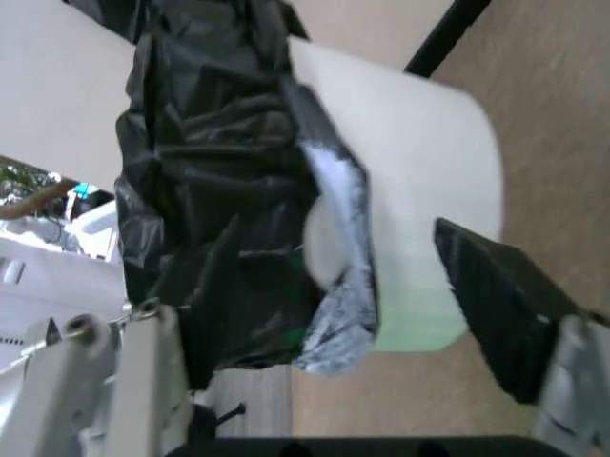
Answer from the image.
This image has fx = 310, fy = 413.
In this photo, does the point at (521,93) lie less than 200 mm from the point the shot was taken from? no
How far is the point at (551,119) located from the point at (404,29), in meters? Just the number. 0.269
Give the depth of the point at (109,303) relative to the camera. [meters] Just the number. 1.298
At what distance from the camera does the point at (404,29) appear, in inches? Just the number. 22.3
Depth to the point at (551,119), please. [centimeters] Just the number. 41.8
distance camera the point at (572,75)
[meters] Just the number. 0.406
